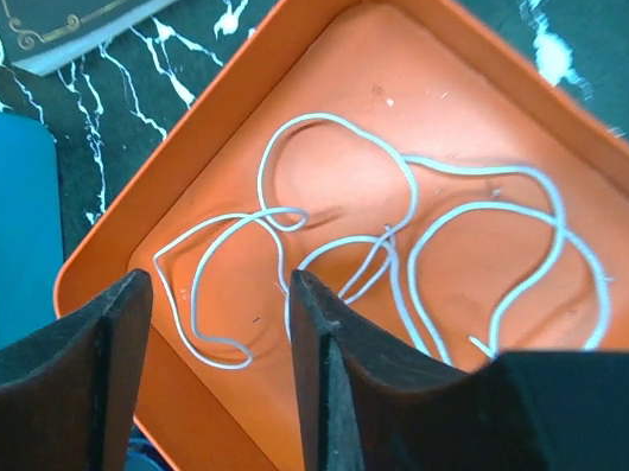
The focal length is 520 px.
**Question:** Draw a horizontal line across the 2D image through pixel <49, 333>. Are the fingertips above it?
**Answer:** yes

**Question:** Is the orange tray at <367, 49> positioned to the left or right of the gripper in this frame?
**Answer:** right

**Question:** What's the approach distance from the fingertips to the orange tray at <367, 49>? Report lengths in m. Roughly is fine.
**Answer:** approx. 0.11 m

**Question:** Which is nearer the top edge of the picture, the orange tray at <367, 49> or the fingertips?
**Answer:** the orange tray at <367, 49>

